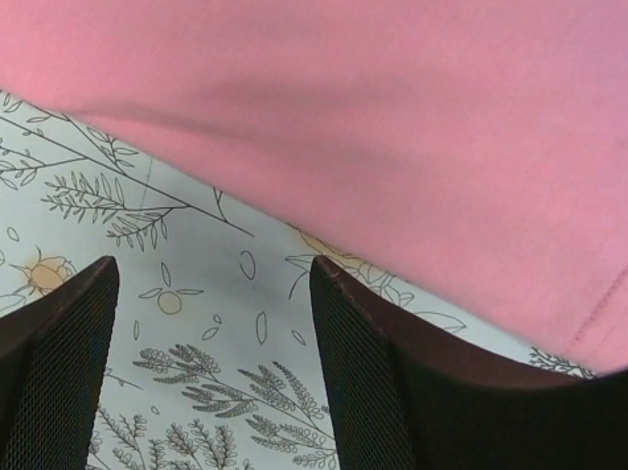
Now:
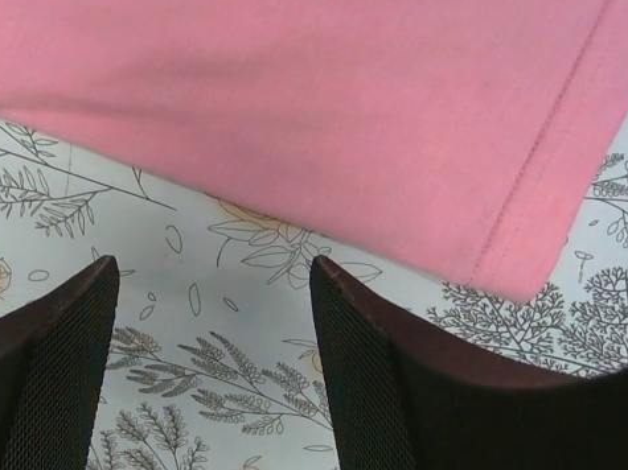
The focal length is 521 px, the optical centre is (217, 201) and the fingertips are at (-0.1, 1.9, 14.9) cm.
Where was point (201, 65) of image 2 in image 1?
[300, 90]
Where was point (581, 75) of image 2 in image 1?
out of view
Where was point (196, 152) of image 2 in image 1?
[282, 181]
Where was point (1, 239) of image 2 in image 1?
[71, 243]
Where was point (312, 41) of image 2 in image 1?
[427, 77]
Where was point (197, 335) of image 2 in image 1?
[259, 363]
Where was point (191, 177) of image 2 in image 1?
[273, 205]
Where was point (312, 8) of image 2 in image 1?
[433, 41]
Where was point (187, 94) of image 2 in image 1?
[280, 119]
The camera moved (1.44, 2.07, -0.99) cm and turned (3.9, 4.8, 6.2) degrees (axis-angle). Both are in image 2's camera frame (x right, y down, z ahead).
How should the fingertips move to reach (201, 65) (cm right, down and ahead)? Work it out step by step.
In image 1: (300, 90)
Lens distortion: small
Without the rotation = (300, 90) rotated by (-3.9, -4.8, -6.2) degrees = (245, 122)
Shift in y = 122 - 65 = 57 px
Pixels from centre = 122 - 201 = -79 px
Depth = (focal length · move down - pixels from centre · move ahead) / shift = (521 · 2.07 - (-79) · (-0.99)) / 57 = (1078.47 - 78.21) / 57 = 1000.26 / 57 = 17.5 cm
Right of the camera = (x - centre x) · depth / focal length = (201 - 217) · 17.5 / 521 = -0.5 cm
Down from the camera = (y - centre y) · depth / focal length = (65 - 201) · 17.5 / 521 = -4.6 cm
Offset = (right, down, depth) - fingertips = (-0.5, -4.6, 17.5) - (-0.1, 1.9, 14.9) = (-0.4, -6.5, 2.6) cm
Between the fingers? no
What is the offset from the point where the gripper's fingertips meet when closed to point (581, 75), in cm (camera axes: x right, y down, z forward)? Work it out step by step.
In image 1: out of view, so can't triangulate
Depth by eye ≈ 16.7 cm
Right of the camera = (x - centre x) · depth / focal length = (581 - 217) · 16.7 / 521 = 11.7 cm
Down from the camera = (y - centre y) · depth / focal length = (75 - 201) · 16.7 / 521 = -4.0 cm
Offset = (right, down, depth) - fingertips = (11.7, -4.0, 16.7) - (-0.1, 1.9, 14.9) = (11.8, -5.9, 1.8) cm
Between the fingers? no
